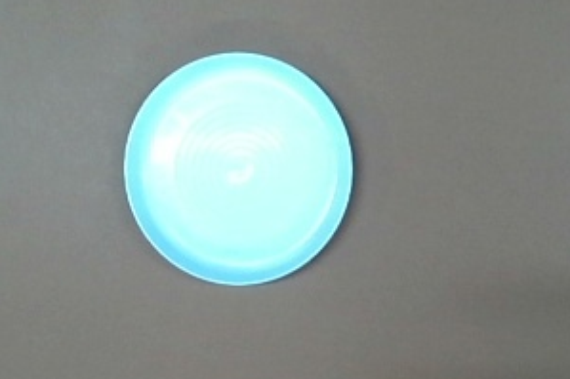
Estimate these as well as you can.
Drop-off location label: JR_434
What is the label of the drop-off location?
The drop-off location is labelled JR_434.
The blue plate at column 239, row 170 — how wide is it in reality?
18.6 centimetres
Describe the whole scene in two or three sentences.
A single round, pale blue dish with a raised rim lies on a plain grey surface. Its centre is brightly lit and shows faint circular rings. Nothing else is visible around it.
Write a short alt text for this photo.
A round, light blue plate sits on a plain grey surface.
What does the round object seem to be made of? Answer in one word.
Plastic
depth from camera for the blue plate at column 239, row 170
60.4 centimetres
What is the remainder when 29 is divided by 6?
The remainder is 5
